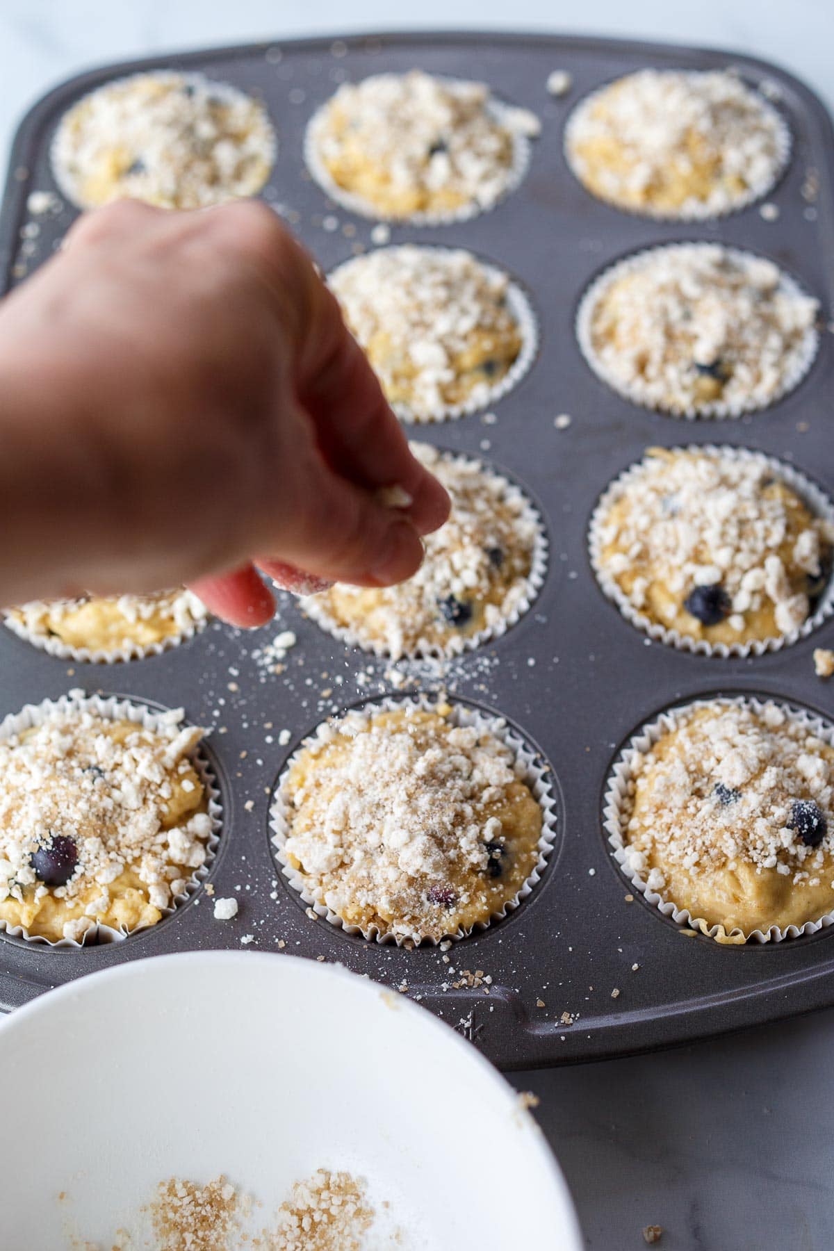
- the unbaked muffin batter at (411, 822) - width (meters): 0.062
- line length the paper muffin liner at (456, 718) to the unbaked muffin batter at (411, 822) (meters): 0.038
- the paper muffin liner at (456, 718) width across (meters): 0.070
